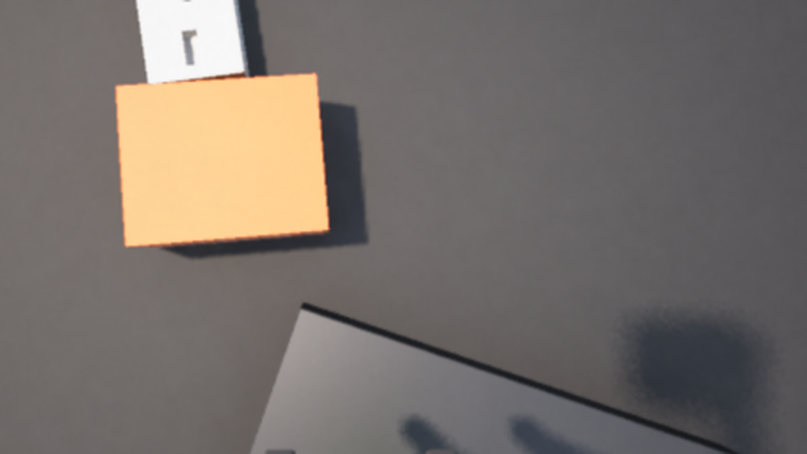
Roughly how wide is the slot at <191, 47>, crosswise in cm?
0.7 centimeters
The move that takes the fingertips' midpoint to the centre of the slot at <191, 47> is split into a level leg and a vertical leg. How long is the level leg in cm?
15.4 centimeters
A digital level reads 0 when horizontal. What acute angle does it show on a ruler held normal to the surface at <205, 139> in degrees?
90 deg
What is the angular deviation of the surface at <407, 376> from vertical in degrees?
90 deg
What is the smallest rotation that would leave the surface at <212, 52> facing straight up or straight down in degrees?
0 deg
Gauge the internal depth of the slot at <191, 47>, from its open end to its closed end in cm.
0.8 centimeters
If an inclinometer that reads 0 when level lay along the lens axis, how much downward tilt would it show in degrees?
82 deg
